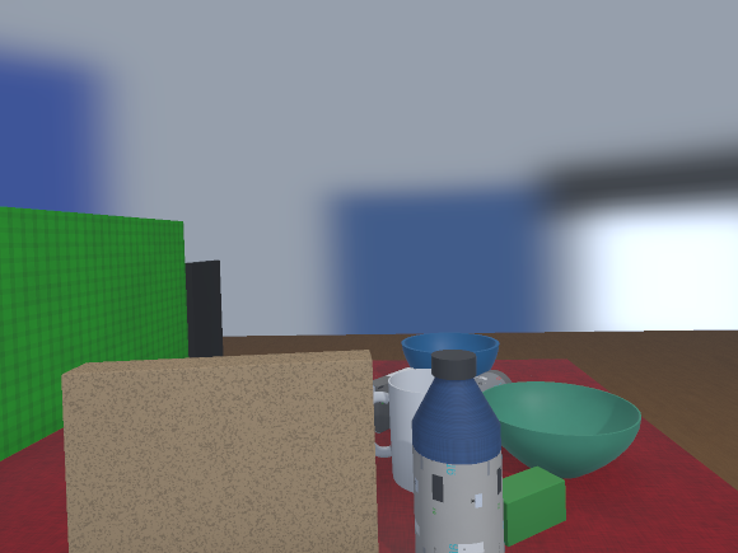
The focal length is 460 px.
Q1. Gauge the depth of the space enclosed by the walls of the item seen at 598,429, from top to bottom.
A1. 0.05 m.

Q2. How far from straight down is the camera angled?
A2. 86°.

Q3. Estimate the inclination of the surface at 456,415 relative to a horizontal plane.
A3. 61°.

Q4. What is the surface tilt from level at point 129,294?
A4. 90°.

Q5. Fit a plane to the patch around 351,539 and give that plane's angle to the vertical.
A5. 0°.

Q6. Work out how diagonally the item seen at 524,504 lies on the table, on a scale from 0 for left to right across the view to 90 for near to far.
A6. 28°.

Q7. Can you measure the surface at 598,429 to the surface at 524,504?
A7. 0.18 m.

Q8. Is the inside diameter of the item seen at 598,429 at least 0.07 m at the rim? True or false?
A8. True.

